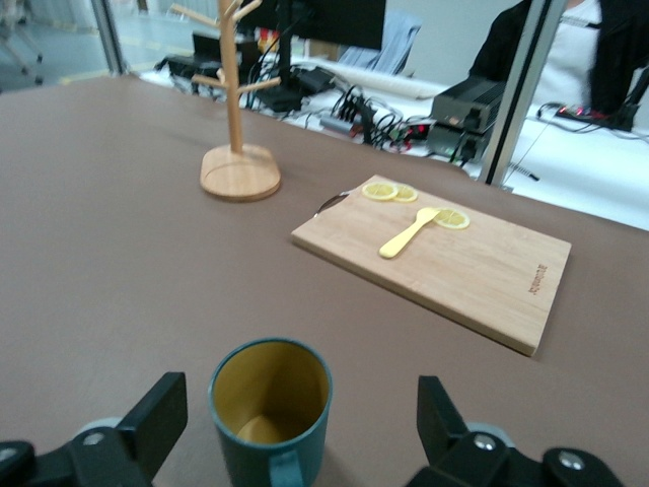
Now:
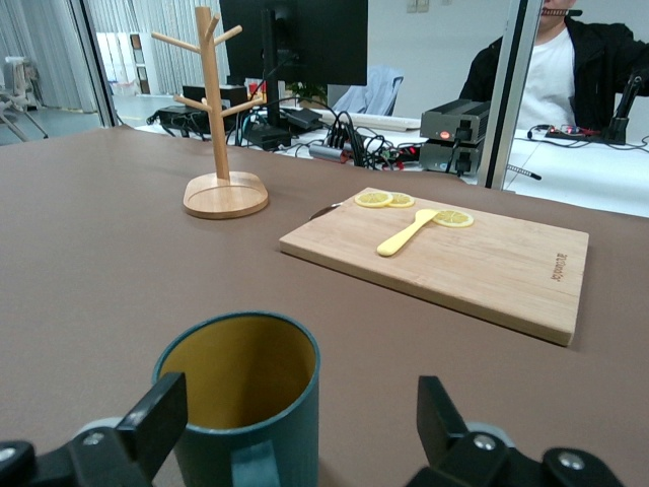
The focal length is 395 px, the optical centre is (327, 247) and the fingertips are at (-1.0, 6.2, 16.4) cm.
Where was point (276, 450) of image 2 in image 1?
[299, 457]
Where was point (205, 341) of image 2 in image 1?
[237, 363]
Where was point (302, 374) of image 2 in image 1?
[317, 394]
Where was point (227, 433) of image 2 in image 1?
[266, 447]
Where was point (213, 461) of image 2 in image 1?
[250, 460]
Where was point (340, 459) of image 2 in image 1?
[341, 444]
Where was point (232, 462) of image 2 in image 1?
[270, 465]
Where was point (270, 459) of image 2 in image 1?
[295, 464]
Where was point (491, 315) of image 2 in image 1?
[472, 323]
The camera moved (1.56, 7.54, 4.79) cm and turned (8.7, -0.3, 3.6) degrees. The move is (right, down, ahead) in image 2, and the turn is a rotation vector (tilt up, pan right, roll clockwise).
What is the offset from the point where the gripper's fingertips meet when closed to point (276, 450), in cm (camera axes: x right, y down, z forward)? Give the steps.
In image 1: (299, 457)
Lens distortion: small
With the camera's turn undone = (299, 457) rotated by (-8.7, 0.3, -3.6) degrees = (315, 543)
Shift in y = 543 - 450 = 93 px
Pixels from centre = 543 - 247 = 296 px
Depth = (focal length · move down - pixels from centre · move ahead) / shift = (395 · 7.54 - 296 · 4.79) / 93 = (2978.3 - 1417.84) / 93 = 1560.46 / 93 = 16.8 cm
Right of the camera = (x - centre x) · depth / focal length = (276 - 327) · 16.8 / 395 = -2.2 cm
Down from the camera = (y - centre y) · depth / focal length = (450 - 247) · 16.8 / 395 = 8.6 cm
Offset = (right, down, depth) - fingertips = (-2.2, 8.6, 16.8) - (-1.0, 6.2, 16.4) = (-1.2, 2.4, 0.4) cm
Between the fingers? no
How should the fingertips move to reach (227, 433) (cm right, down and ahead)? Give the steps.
In image 1: (266, 447)
Lens distortion: small
With the camera's turn undone = (266, 447) rotated by (-8.7, 0.3, -3.6) degrees = (278, 533)
Shift in y = 533 - 433 = 100 px
Pixels from centre = 533 - 247 = 286 px
Depth = (focal length · move down - pixels from centre · move ahead) / shift = (395 · 7.54 - 286 · 4.79) / 100 = (2978.3 - 1369.94) / 100 = 1608.36 / 100 = 16.1 cm
Right of the camera = (x - centre x) · depth / focal length = (227 - 327) · 16.1 / 395 = -4.1 cm
Down from the camera = (y - centre y) · depth / focal length = (433 - 247) · 16.1 / 395 = 7.6 cm
Offset = (right, down, depth) - fingertips = (-4.1, 7.6, 16.1) - (-1.0, 6.2, 16.4) = (-3.1, 1.4, -0.3) cm
Between the fingers? maybe
